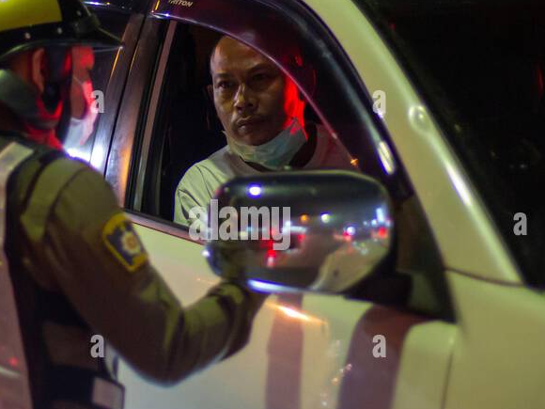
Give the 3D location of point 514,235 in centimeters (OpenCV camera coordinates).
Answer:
(39, 5, 241)

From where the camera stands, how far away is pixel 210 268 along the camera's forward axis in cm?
255

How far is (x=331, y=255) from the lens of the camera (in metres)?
2.28

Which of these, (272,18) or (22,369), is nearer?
(22,369)

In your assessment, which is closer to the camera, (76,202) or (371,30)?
(76,202)

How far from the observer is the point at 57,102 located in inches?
98.1

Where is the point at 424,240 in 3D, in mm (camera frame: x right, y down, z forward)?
(249, 59, 2422)

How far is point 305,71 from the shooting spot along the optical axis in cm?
281

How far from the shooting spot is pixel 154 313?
2.31 m

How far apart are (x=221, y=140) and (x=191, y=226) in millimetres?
766

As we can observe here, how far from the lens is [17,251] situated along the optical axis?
2.31 metres

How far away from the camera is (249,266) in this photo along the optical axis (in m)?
2.32

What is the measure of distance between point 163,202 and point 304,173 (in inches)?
44.1

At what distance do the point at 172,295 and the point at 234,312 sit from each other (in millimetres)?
120

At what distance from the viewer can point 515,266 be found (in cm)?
235

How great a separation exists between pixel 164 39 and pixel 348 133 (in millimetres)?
768

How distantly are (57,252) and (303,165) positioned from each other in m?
1.50

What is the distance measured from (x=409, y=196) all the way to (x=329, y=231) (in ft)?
0.86

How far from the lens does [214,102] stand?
3573 mm

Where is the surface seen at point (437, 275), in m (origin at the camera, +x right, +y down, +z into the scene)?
(0.27, 0.12, 2.39)
